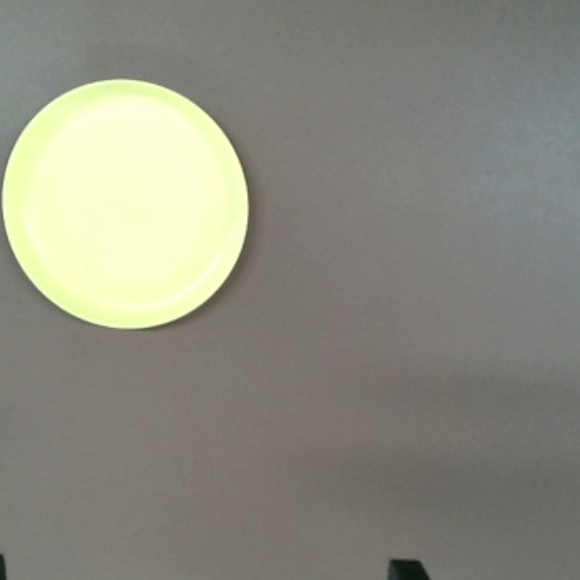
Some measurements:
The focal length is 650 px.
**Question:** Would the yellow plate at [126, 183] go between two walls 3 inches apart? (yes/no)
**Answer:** no

